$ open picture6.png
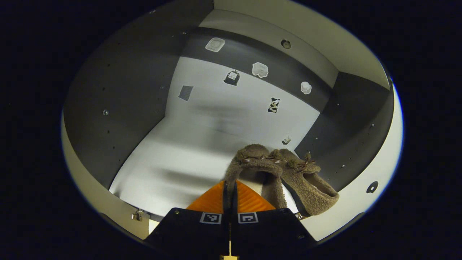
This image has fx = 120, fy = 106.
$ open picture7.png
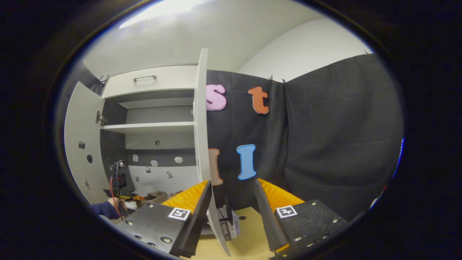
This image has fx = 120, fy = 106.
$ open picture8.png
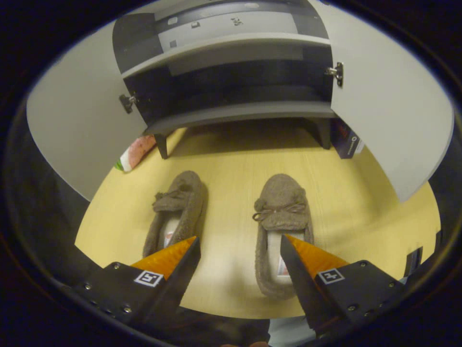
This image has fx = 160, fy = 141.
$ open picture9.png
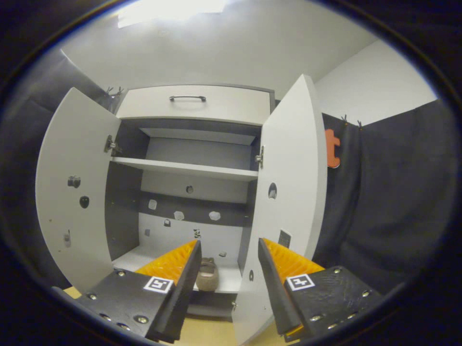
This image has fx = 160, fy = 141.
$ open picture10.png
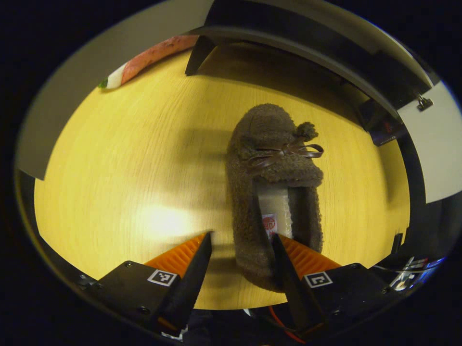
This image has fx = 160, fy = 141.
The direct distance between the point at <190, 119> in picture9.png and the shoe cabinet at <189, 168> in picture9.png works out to 168 mm.
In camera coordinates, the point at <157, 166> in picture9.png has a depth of 477 mm.
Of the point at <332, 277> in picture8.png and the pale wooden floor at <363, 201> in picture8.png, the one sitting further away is the pale wooden floor at <363, 201> in picture8.png.
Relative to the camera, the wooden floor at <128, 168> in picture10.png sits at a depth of 147 mm.
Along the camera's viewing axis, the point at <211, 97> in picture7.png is 842 mm out.
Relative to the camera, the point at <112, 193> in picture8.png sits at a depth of 411 mm.
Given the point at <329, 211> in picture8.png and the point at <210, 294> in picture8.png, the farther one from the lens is the point at <329, 211> in picture8.png.
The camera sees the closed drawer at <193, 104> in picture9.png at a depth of 438 mm.
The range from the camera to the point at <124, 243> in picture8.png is 276 mm.
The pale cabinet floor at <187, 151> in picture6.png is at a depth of 219 mm.
